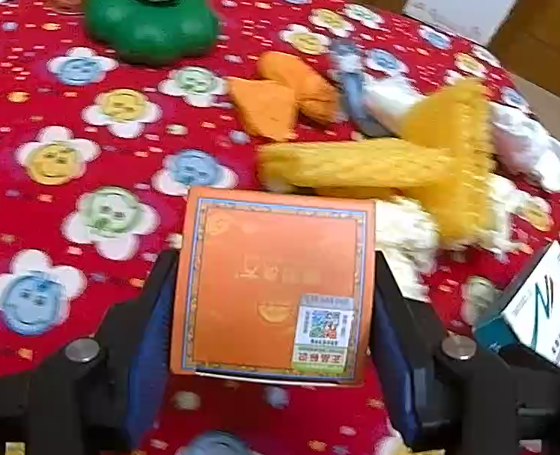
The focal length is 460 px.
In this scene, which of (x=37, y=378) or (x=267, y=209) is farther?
(x=267, y=209)

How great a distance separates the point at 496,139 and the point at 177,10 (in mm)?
246

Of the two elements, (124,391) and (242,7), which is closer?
(124,391)

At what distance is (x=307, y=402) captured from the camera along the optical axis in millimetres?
185

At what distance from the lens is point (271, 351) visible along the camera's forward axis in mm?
100

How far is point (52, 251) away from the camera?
0.185m

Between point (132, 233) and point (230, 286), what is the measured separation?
11.7 cm

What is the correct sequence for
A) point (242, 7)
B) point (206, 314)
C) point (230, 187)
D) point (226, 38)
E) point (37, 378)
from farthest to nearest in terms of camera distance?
point (242, 7), point (226, 38), point (230, 187), point (206, 314), point (37, 378)

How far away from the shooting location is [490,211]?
21.5 cm

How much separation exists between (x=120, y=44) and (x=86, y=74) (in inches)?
1.19

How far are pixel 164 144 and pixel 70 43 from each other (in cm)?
10.4

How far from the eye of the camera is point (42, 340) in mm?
164

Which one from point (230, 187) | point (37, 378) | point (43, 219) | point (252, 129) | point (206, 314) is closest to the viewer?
point (37, 378)

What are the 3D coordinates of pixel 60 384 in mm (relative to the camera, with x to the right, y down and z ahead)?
(-36, 28, 68)

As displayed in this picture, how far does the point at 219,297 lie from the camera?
10.1 centimetres

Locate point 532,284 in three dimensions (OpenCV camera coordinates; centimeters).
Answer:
(11.7, 3.1, 19.3)

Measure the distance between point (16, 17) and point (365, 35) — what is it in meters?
0.289

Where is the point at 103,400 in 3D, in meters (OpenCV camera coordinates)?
(-0.030, 0.031, 0.071)

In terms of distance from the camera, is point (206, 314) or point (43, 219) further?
point (43, 219)

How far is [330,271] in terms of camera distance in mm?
103

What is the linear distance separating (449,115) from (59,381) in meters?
0.199

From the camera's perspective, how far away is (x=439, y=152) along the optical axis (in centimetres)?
19.9

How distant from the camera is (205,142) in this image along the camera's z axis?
0.818 feet
